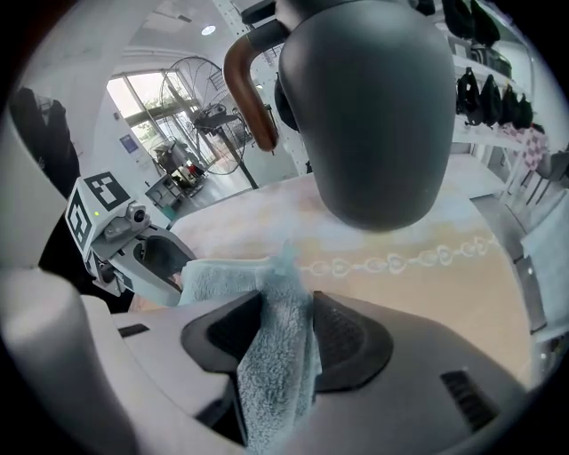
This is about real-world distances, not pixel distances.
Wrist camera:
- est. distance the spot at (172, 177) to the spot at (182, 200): 62.4 centimeters
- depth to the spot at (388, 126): 5.0 centimeters
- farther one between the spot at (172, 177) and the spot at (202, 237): The spot at (172, 177)
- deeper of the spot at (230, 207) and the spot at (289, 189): The spot at (230, 207)
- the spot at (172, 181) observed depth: 251.8 centimeters
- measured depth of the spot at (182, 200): 285.4 centimeters
